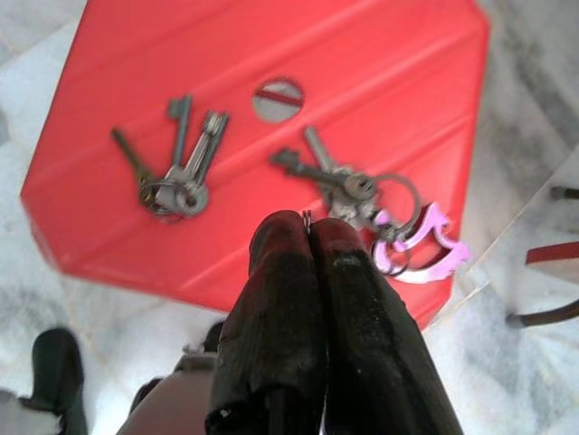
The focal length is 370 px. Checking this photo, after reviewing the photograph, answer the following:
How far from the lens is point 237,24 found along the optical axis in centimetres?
20.6

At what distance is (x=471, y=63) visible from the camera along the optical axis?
0.715 feet

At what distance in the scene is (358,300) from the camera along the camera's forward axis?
0.061 metres

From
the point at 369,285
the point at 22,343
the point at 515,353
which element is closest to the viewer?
the point at 369,285

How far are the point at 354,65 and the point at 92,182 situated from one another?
0.162 metres

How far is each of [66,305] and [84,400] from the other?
0.492 feet

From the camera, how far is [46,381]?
1.804 feet

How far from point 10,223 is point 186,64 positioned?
563mm

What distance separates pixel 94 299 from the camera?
1.928 ft

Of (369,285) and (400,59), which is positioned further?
(400,59)

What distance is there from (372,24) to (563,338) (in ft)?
2.337

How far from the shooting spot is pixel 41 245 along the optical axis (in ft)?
0.652

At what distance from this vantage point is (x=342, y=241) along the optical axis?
2.97 inches

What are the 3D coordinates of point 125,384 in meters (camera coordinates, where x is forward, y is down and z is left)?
(0.582, 0.272, 0.262)

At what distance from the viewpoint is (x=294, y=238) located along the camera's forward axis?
0.241ft

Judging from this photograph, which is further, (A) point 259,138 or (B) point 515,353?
(B) point 515,353

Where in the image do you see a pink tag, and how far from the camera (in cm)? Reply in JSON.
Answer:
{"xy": [443, 265], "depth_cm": 21.1}

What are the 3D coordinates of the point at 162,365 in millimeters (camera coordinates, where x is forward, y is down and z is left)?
(587, 244, 204)
